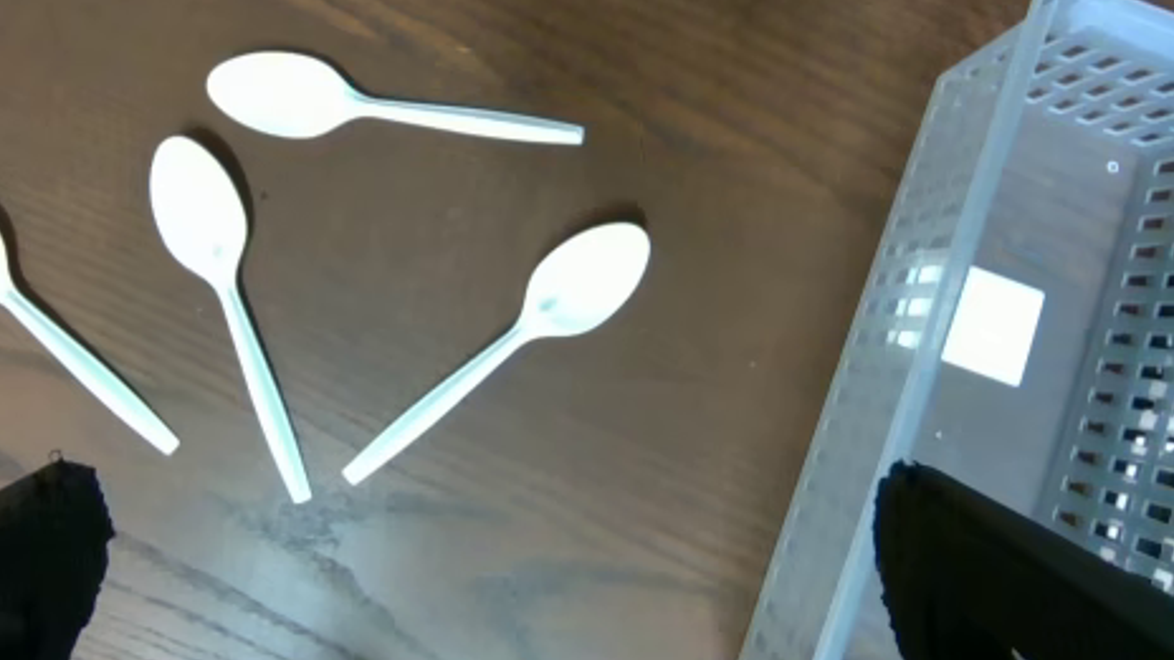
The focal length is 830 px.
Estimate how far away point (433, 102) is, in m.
0.378
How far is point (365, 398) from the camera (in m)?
0.364
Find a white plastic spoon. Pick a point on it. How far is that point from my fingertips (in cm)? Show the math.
Where the fingertips would meet: pixel (473, 508), depth ≈ 9.5 cm
White plastic spoon: pixel (198, 203), depth ≈ 36.3 cm
Forward = object depth - fingertip depth = 36.3 - 9.5 = 26.8 cm
Right of the fingertips ≈ -12.4 cm
Down from the fingertips ≈ -4.0 cm
Straight-line distance = √(forward² + right² + down²) = √(26.8² + (-12.4)² + (-4.0)²) = 29.8 cm
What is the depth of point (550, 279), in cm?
36.4
